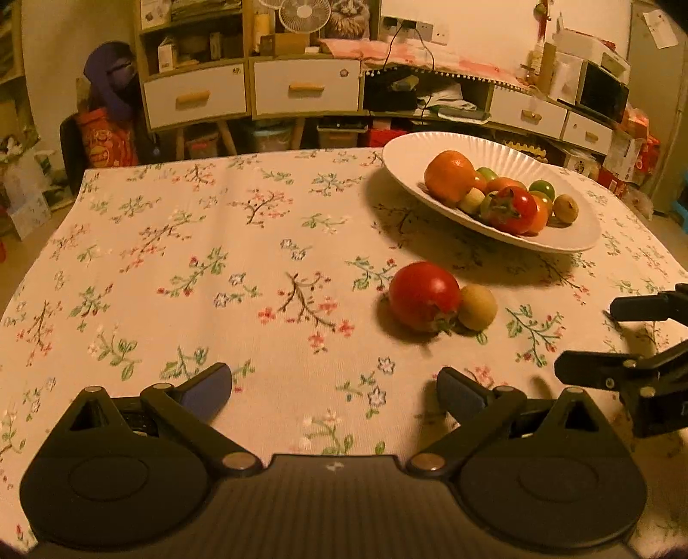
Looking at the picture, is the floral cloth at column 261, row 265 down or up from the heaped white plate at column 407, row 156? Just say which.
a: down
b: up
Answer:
a
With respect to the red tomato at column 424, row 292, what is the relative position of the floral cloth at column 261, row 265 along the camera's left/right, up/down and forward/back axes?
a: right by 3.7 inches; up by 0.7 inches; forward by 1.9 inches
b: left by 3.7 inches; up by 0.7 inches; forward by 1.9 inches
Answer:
b
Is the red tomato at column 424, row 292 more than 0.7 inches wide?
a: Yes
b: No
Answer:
a
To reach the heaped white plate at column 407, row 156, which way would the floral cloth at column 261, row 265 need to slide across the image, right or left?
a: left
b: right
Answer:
b
